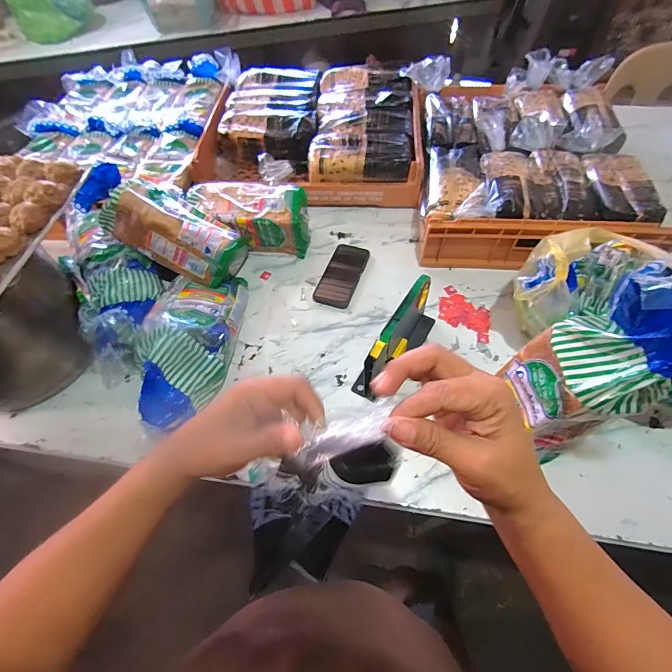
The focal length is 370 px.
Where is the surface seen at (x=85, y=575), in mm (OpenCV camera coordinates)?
(-182, 173, 271)

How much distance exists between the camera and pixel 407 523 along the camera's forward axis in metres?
1.049

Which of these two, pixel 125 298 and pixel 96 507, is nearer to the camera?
pixel 96 507

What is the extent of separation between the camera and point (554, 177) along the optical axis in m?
0.803

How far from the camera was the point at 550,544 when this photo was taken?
23.5 centimetres

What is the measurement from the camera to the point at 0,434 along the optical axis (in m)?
0.690

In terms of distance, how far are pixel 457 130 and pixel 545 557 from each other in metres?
0.934

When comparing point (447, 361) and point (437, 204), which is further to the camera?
point (437, 204)

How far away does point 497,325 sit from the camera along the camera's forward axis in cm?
75.4

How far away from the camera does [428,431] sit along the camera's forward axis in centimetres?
22.5

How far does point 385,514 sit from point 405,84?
1212mm

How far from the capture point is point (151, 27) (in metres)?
1.732

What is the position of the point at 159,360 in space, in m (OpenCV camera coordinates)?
(-0.275, 0.038, 0.583)

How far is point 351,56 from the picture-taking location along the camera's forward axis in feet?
6.258

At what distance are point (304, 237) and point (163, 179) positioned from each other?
1.200ft

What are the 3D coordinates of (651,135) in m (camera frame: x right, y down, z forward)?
(0.933, -0.591, 1.106)

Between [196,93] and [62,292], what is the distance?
2.415ft

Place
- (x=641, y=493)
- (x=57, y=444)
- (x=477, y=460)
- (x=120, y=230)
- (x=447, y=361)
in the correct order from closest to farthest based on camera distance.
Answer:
(x=477, y=460)
(x=447, y=361)
(x=641, y=493)
(x=57, y=444)
(x=120, y=230)

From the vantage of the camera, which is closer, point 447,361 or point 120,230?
point 447,361

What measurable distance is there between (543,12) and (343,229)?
149.2 centimetres

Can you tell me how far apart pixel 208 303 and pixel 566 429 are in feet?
2.013

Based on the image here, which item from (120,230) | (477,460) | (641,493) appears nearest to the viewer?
(477,460)

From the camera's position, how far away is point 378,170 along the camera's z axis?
885 millimetres
